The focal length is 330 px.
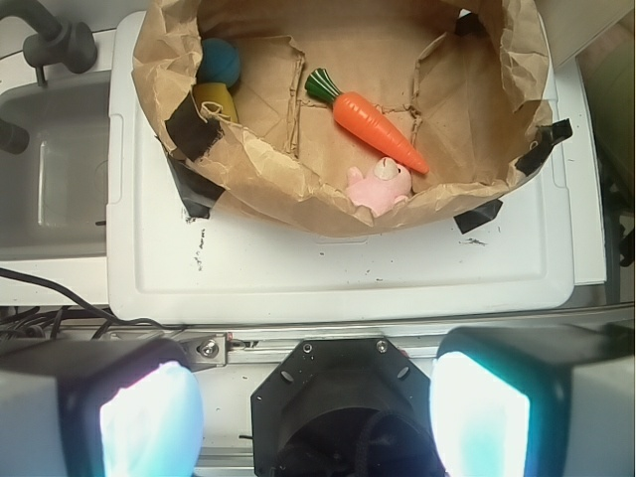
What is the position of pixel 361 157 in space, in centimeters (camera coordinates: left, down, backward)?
(-5.2, -7.6, -28.9)

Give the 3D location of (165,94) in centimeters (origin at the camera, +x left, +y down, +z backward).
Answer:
(7.6, -8.2, -17.7)

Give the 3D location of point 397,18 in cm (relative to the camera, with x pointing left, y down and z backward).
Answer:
(-8.6, -20.5, -28.6)

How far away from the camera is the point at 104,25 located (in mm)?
320

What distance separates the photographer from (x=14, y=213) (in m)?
0.350

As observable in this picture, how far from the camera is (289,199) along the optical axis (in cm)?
16.9

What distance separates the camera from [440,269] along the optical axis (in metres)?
0.281

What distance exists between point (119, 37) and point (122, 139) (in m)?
0.115

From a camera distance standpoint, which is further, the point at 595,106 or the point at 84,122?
the point at 84,122

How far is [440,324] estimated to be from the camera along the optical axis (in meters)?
0.277

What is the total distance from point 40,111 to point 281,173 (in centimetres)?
36.7

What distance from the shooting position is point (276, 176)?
0.165 meters

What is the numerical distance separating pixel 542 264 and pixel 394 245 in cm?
13.4

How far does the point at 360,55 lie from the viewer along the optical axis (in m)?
0.294

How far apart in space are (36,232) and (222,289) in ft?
0.836

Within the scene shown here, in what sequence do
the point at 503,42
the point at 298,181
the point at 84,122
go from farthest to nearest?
the point at 84,122
the point at 503,42
the point at 298,181

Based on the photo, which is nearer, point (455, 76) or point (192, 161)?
point (192, 161)

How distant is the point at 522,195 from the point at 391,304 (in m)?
0.153

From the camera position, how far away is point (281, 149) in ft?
0.950

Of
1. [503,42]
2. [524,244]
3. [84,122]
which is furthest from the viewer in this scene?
[84,122]

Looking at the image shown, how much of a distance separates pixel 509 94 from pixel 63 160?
1.496 ft

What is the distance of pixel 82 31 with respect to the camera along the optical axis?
30.1 cm
